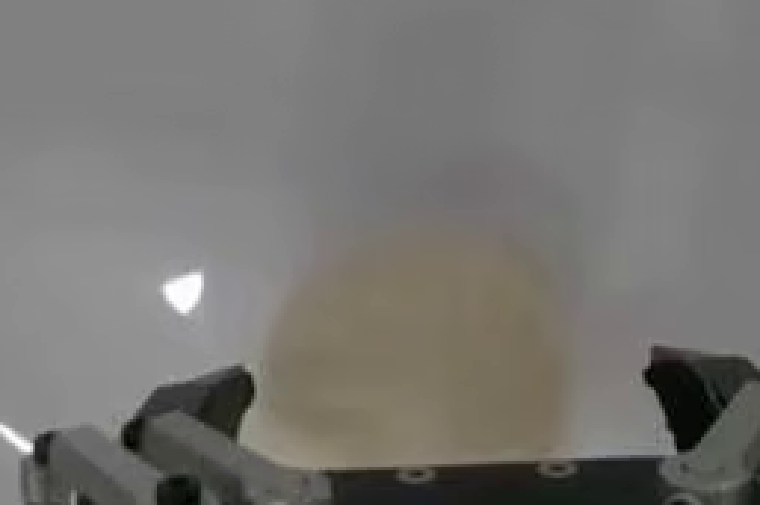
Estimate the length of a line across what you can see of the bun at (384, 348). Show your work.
Actual size ~ 8.3 cm
Edge pixels: (264, 348), (566, 348)
Apparent size = 566 - 264 = 302 px
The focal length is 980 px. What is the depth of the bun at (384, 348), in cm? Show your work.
Depth = focal length * actual size / apparent size = 980 * 8.3 / 302 = 26.9 cm
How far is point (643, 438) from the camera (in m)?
0.27
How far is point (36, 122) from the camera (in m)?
0.26
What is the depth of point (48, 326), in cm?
25.6
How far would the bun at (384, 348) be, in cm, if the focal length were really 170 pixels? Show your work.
Depth = focal length * actual size / apparent size = 170 * 8.3 / 302 = 4.7 cm
